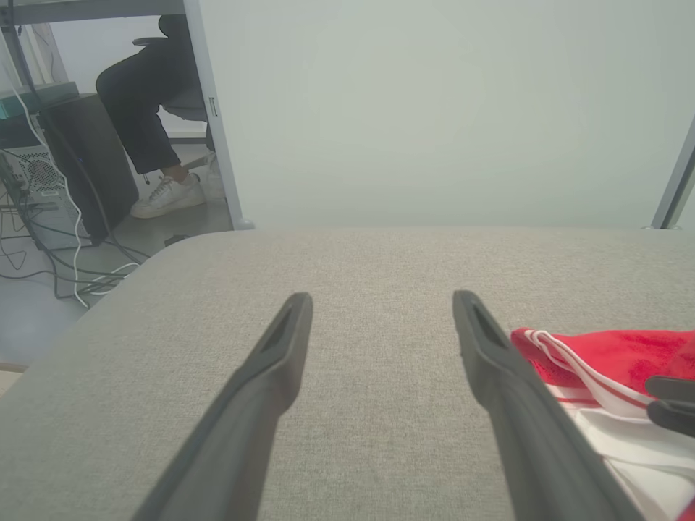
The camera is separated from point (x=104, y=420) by 0.26 metres.
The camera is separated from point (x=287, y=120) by 0.75 metres.
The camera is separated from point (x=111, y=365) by 0.31 metres.
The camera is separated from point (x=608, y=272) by 0.35 metres.
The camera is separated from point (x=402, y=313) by 0.32 metres.
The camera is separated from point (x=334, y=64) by 0.69 metres.
